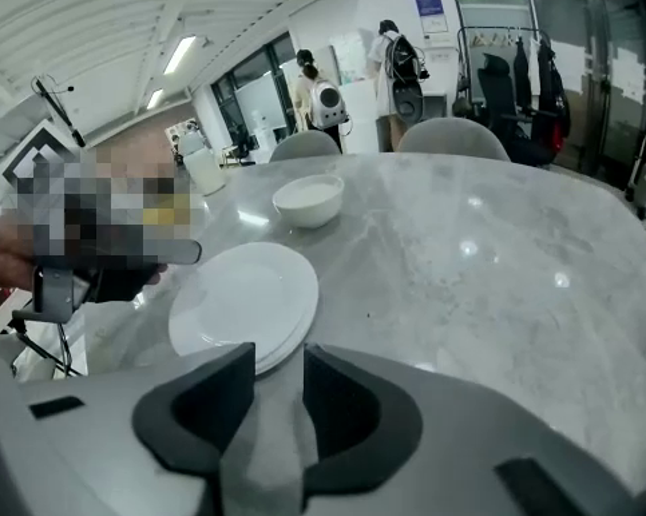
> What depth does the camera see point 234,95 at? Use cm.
About 365.7 centimeters.
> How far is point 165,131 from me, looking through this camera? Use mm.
About 3657 millimeters.
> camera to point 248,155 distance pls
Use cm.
About 453.3 centimeters.
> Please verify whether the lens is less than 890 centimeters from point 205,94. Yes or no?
Yes.
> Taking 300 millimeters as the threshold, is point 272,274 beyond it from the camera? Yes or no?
No.
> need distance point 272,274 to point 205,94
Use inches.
About 246.8 inches.
